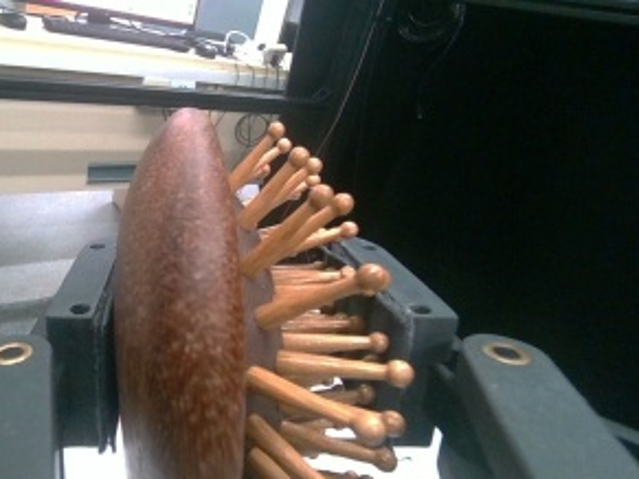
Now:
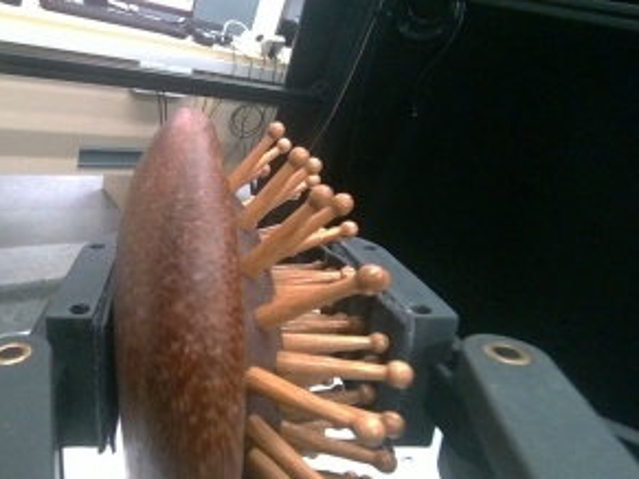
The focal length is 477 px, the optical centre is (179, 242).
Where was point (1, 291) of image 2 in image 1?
[16, 308]
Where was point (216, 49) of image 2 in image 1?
[218, 60]
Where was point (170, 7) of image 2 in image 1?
[171, 21]
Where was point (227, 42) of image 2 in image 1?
[229, 53]
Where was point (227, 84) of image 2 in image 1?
[231, 96]
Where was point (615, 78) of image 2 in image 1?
[621, 72]
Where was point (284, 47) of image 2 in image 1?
[286, 54]
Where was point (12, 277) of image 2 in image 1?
[27, 294]
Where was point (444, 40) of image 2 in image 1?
[446, 41]
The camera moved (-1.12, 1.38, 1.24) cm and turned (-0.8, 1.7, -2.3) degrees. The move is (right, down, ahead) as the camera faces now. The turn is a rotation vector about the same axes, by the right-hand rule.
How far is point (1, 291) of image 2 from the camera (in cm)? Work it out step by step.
In image 1: (16, 308)
Lens distortion: small
Corrected for the turn = (16, 308) rotated by (0.8, -1.7, 2.3) degrees = (-2, 295)
Parallax in y = 295 − 291 = 4 px, too small to triangulate
Estimated depth ≈ 137.5 cm
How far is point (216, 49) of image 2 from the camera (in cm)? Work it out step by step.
In image 1: (218, 60)
Lens distortion: small
Corrected for the turn = (218, 60) rotated by (0.8, -1.7, 2.3) degrees = (211, 54)
Parallax in x = 211 − 216 = -5 px, too small to triangulate
Estimated depth ≈ 141.5 cm
